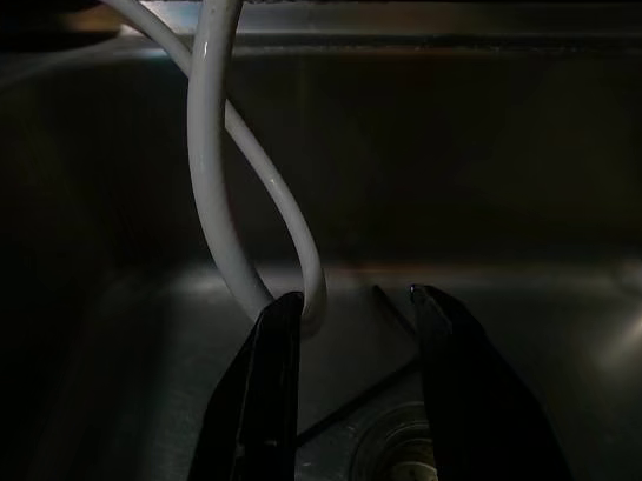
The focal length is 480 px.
> Who's closer to the camera, the white hose at x=220, y=181 or pixel x=537, y=72?
The white hose at x=220, y=181.
> Depth reading at pixel x=184, y=416?
295 millimeters.
> Using depth, how far is pixel x=312, y=54 from the white hose at x=220, y=181?
172 millimeters.
> Find the depth of pixel x=635, y=459.
288 millimeters.
